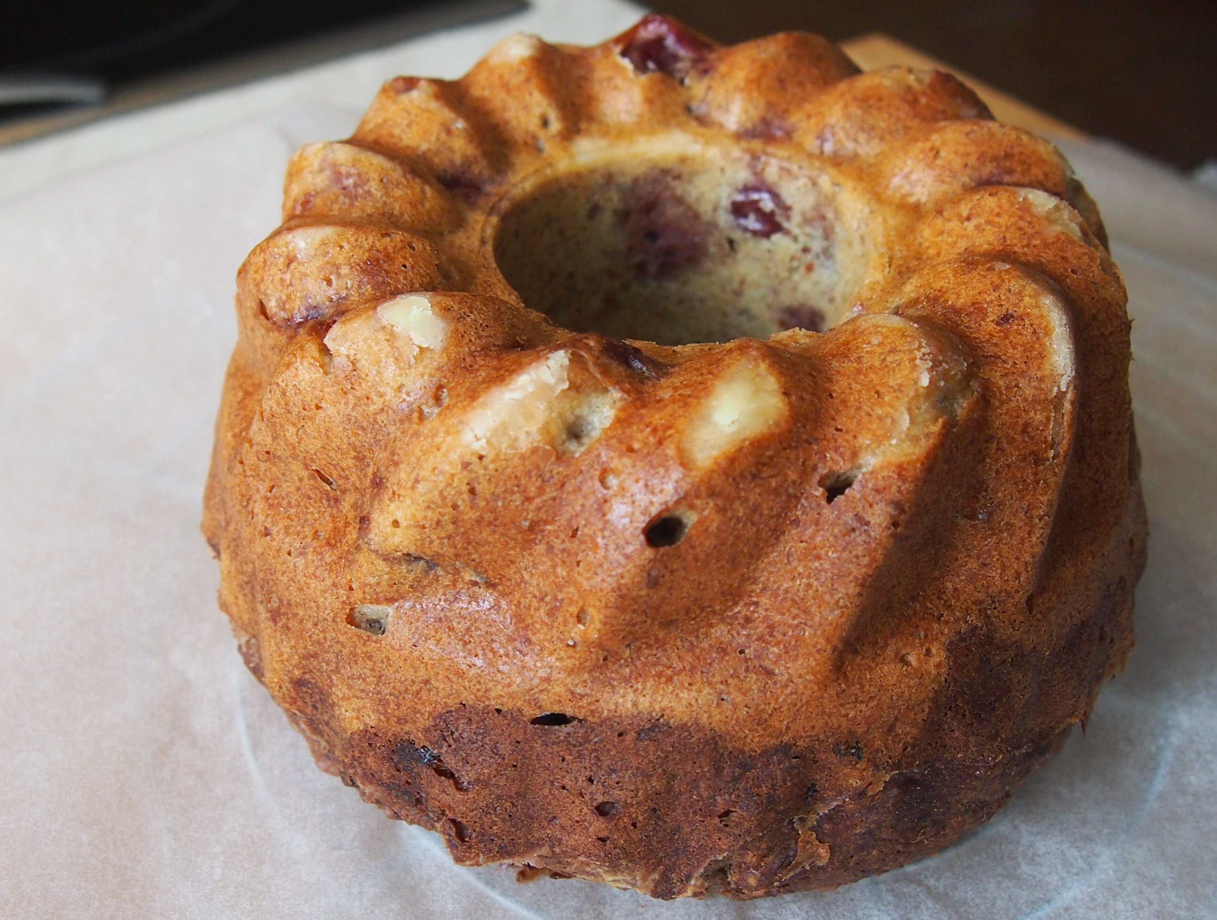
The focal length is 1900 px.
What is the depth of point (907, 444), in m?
0.419
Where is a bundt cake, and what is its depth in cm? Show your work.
Pixel: (679, 461)
Edges: (219, 432), (1139, 490)
Size in pixels = √((1139 - 219)² + (490 - 432)²) = 922 px
Real size ≈ 21.5 cm
Distance from the camera = focal length · real size / size in pixels = 1900 · 21.5 / 922 = 44.3 cm
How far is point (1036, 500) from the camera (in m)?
0.438
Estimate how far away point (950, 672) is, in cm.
43.5
